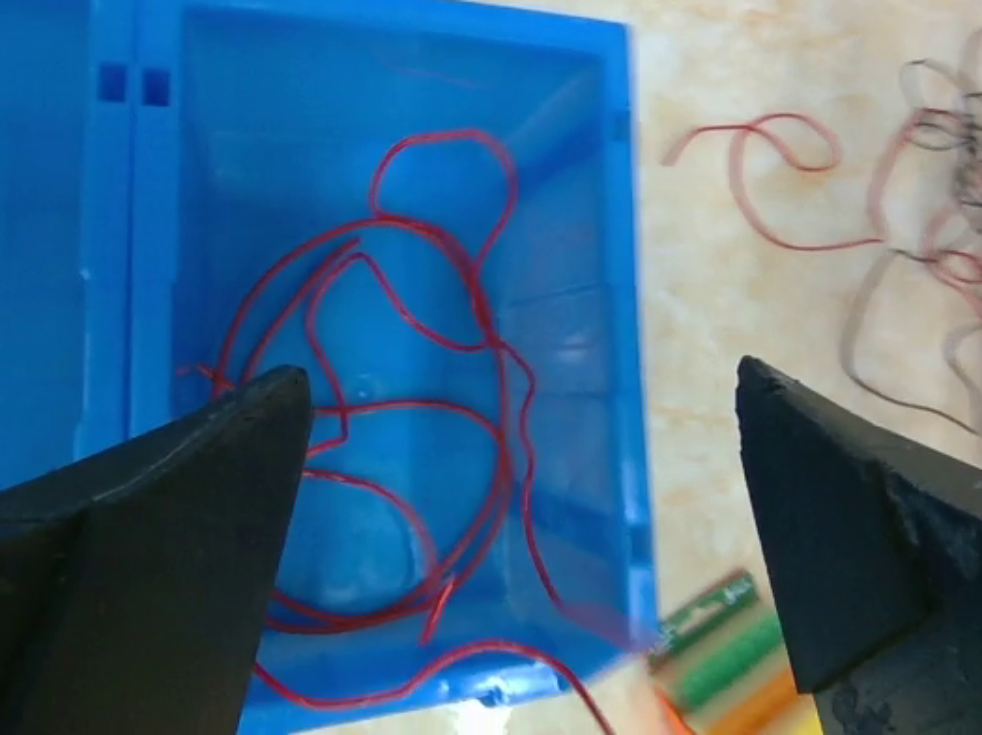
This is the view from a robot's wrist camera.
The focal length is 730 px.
What's the sideways correction so the jaws line up with the blue bin at 15,25 (mm)?
Answer:
left 142
how far forward along the gripper's pointing direction is the blue bin at 15,25 relative to the finger tips
In mm, please. Digits only.
Answer:
103
